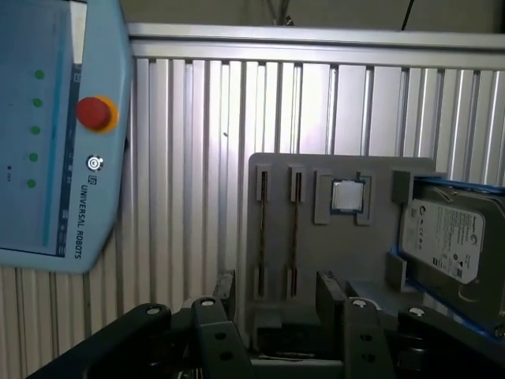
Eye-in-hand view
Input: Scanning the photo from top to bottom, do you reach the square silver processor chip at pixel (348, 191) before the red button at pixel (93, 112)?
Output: no
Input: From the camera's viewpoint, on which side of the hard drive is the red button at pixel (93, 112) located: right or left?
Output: left
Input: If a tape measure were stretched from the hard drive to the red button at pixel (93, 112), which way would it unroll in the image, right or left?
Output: left
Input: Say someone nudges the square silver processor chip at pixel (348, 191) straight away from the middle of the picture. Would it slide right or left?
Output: right
